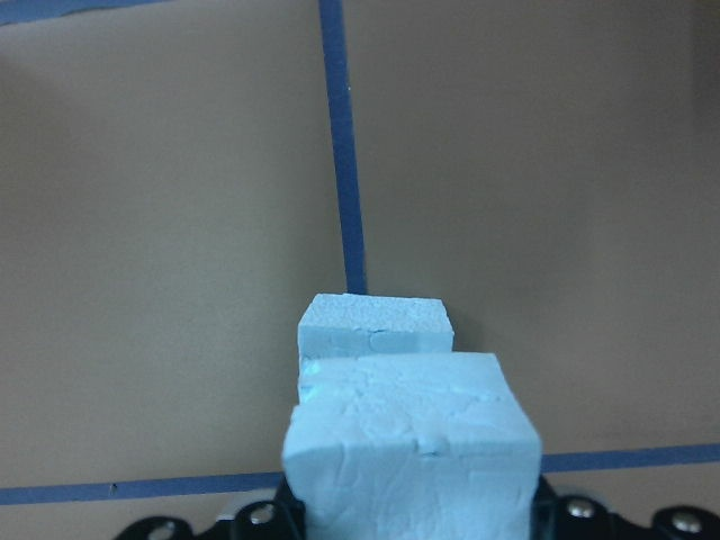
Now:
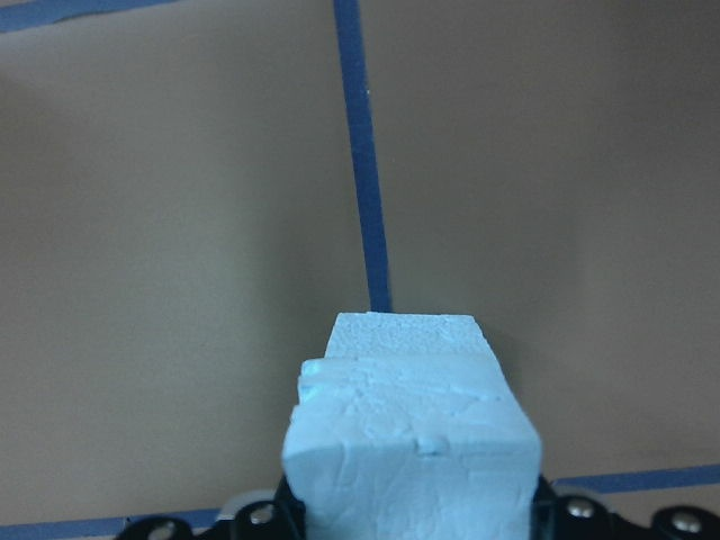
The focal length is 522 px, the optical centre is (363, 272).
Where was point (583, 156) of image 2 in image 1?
[546, 154]
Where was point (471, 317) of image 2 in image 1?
[440, 301]
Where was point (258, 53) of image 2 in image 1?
[248, 50]
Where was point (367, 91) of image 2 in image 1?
[348, 88]
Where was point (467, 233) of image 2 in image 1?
[438, 222]
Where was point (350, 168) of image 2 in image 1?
[331, 158]
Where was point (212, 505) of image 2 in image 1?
[195, 473]
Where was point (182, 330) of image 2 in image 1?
[171, 306]
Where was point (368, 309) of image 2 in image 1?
[344, 291]
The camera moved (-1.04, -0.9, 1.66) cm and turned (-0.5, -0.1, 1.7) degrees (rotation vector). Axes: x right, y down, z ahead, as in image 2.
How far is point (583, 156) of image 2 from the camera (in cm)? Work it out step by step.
Match in image 1: (546, 154)
Lens distortion: small
With the camera's turn undone = (546, 154) rotated by (0.5, 0.1, -1.7) degrees = (544, 144)
Parallax in x = 544 − 583 = -39 px
Pixels from centre = 544 − 363 = 181 px
Depth = (focal length × move right − pixels from centre × move ahead) ÷ parallax = (522 × (-1.04) − 181 × 1.66) ÷ (-39) = (-542.88 − 300.46) ÷ (-39) = -843.34 ÷ (-39) = 21.6 cm
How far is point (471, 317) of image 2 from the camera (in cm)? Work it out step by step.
Match in image 1: (440, 301)
Lens distortion: small
With the camera's turn undone = (440, 301) rotated by (0.5, 0.1, -1.7) degrees = (442, 294)
Parallax in x = 442 − 471 = -29 px
Pixels from centre = 442 − 363 = 79 px
Depth = (focal length × move right − pixels from centre × move ahead) ÷ parallax = (522 × (-1.04) − 79 × 1.66) ÷ (-29) = (-542.88 − 131.14) ÷ (-29) = -674.02 ÷ (-29) = 23.2 cm
